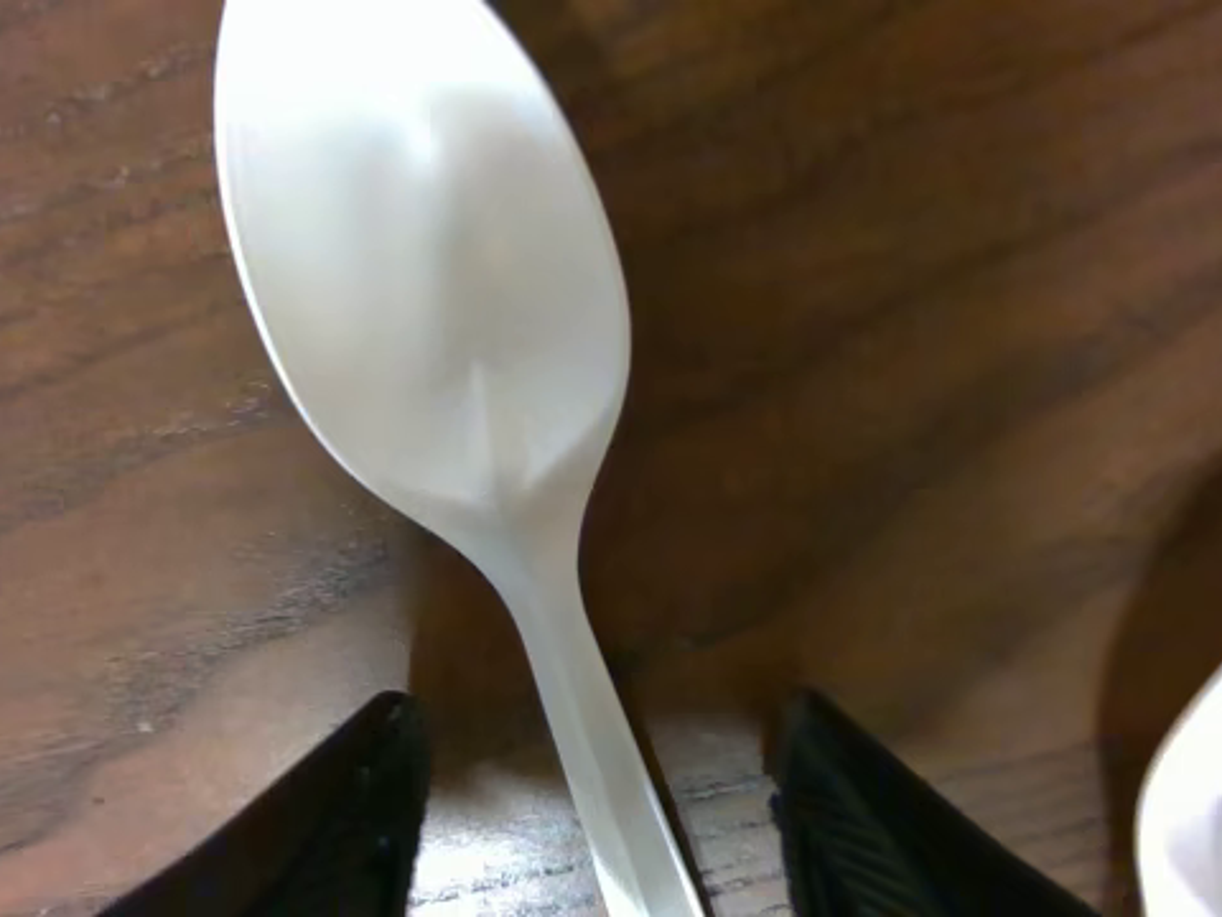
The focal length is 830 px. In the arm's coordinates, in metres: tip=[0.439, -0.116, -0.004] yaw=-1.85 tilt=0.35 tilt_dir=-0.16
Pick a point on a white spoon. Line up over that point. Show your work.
White spoon: pixel (426, 255)
Where the gripper would land: (586, 739)
Gap right in the image ≈ -0.017 m
Gap up in the image ≈ 0.056 m
Image right, in the arm's axes = (cos(yaw), sin(yaw)) = (cos(-1.85), sin(-1.85)) = (-0.276, -0.961)
Image up, in the arm's axes = (-sin(yaw), cos(yaw)) = (0.961, -0.276)
Move = gap right * image right + gap up * image up = -0.017 * (-0.276, -0.961) + 0.056 * (0.961, -0.276) = (0.059, 0.001) m
New position = tip + move = (0.439, -0.116) + (0.059, 0.001) = (0.498, -0.115) m
Length of the move = sqrt(0.059^2 + 0.001^2) = 0.059 m
Lined up before moving (within 0.02 m)? 0.059 >= 0.02, so no
